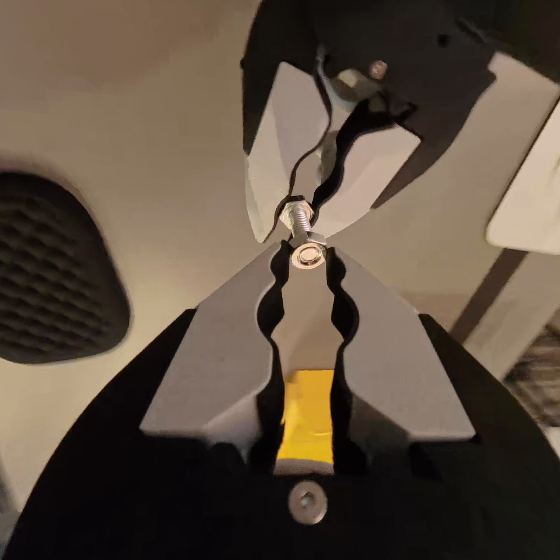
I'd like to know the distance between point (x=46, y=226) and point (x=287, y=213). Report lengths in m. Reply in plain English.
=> The direct distance between point (x=46, y=226) and point (x=287, y=213) works out to 0.213m.
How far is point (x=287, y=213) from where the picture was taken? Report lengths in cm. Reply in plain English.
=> The depth of point (x=287, y=213) is 16.6cm.
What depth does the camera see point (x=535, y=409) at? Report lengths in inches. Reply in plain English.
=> The distance from the camera to point (x=535, y=409) is 124.6in.
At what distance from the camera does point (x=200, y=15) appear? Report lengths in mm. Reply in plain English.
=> The z-distance from the camera to point (x=200, y=15) is 225mm.
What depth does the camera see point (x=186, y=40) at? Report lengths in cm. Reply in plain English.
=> Along the camera's viewing axis, point (x=186, y=40) is 23.1cm out.
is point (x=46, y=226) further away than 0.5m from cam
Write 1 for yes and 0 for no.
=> 0
